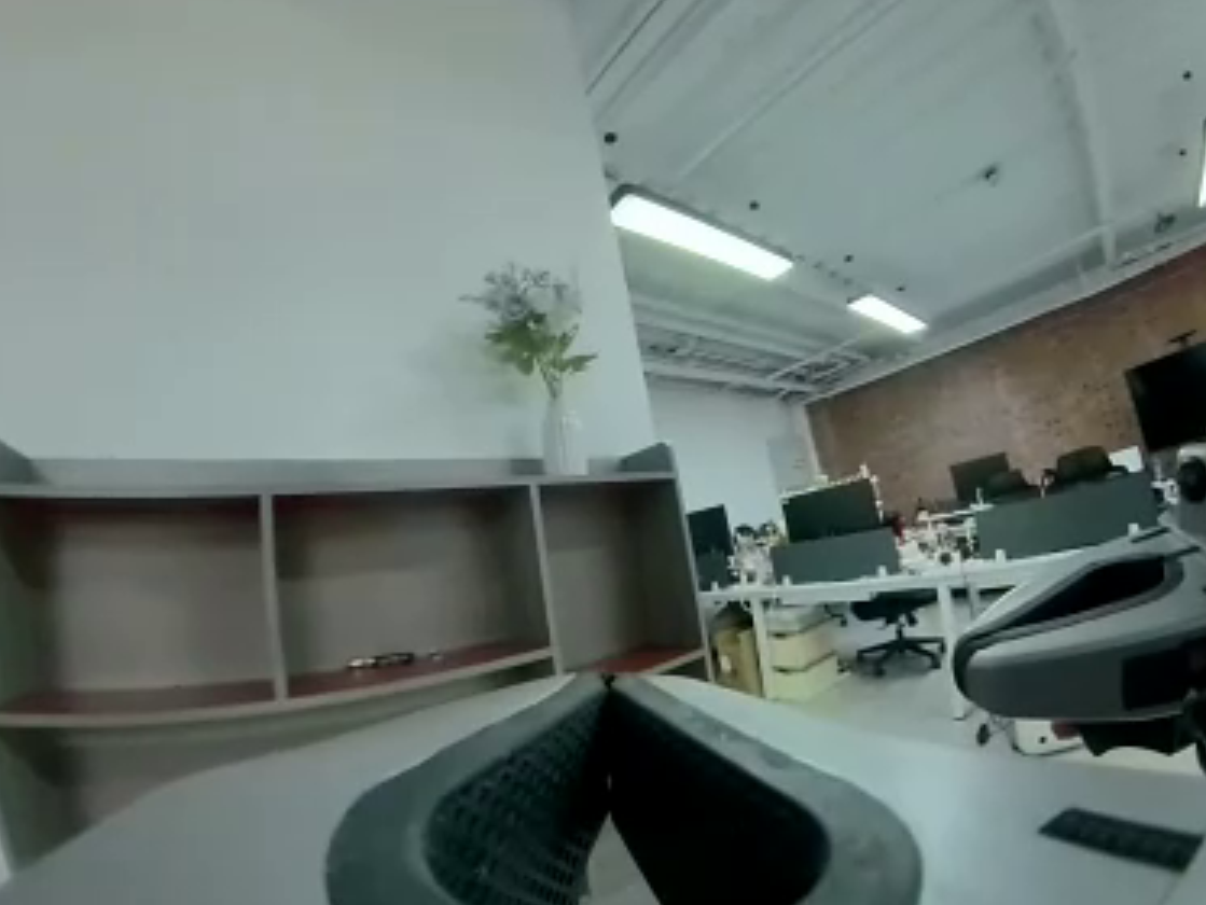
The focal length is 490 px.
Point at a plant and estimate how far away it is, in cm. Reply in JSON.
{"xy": [531, 311], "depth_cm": 79.1}
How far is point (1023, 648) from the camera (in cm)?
14.0
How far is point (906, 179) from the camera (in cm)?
336.6
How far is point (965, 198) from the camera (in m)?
3.668
